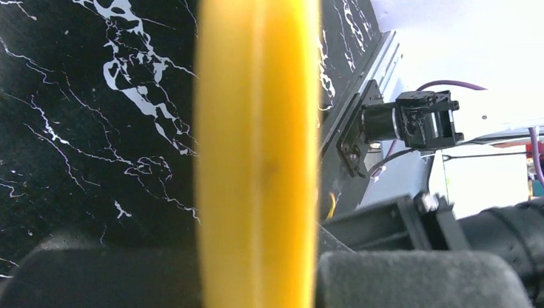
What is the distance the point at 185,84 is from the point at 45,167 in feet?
0.410

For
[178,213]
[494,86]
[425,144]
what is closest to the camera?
[178,213]

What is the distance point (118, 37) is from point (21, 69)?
0.223ft

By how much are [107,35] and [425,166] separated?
81.2 cm

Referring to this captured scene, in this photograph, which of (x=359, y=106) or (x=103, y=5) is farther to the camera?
(x=359, y=106)

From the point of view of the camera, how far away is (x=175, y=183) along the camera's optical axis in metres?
0.267

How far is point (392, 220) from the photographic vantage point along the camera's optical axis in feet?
0.665

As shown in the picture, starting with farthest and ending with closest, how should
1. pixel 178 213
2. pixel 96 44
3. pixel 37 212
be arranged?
pixel 178 213 → pixel 96 44 → pixel 37 212

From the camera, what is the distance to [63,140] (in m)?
0.207

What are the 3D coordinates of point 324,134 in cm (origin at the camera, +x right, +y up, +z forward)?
(7.6, 2.8, 45.9)

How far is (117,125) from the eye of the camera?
23.4cm

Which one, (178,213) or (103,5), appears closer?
(103,5)

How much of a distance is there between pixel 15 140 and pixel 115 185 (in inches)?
2.51

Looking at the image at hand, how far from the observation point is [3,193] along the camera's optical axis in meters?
0.183

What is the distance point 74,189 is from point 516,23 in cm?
75.3

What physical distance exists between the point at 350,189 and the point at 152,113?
34.3 centimetres

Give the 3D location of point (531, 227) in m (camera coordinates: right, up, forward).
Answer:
(0.156, -0.044, 0.184)

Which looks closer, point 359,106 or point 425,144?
point 425,144

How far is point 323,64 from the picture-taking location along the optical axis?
0.469m

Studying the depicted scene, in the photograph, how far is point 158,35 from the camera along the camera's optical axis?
26.5 cm

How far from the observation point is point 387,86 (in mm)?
669

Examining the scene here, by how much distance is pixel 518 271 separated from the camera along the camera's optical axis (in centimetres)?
17.6

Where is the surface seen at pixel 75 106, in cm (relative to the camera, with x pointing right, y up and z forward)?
(-13.0, 3.2, 21.4)
